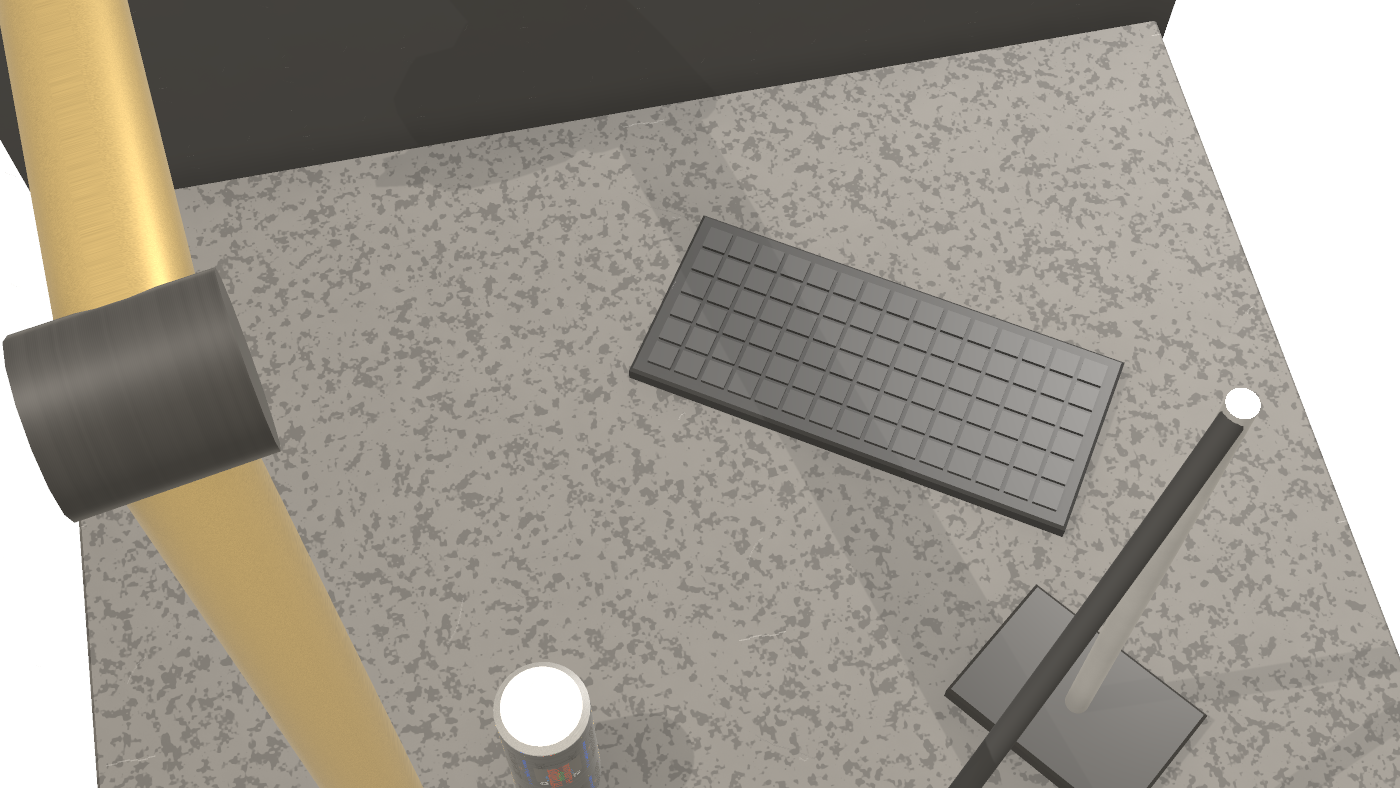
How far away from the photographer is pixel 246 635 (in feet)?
2.098

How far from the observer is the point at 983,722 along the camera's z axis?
3.893 feet

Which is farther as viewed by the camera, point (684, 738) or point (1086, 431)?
point (1086, 431)

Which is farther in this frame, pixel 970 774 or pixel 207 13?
pixel 207 13

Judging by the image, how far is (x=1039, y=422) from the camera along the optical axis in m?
1.272

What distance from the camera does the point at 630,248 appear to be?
134.7cm

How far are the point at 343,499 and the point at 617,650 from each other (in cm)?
20.6

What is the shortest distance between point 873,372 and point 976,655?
0.202 metres

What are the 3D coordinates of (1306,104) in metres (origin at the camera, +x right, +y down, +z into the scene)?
(0.758, -0.362, 2.445)

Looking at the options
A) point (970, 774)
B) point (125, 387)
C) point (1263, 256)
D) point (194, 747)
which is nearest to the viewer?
point (125, 387)

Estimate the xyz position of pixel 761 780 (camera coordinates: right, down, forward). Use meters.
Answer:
(0.037, 0.233, 1.181)

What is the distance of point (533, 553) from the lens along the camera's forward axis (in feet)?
4.090

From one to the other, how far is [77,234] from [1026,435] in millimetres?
827

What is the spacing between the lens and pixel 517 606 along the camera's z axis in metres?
1.231

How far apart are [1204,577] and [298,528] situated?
1.896 ft

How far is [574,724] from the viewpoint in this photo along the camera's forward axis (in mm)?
1058

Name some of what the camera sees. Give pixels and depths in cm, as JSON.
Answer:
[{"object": "keyboard", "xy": [880, 374], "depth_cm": 128.4}]

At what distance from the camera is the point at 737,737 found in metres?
1.193
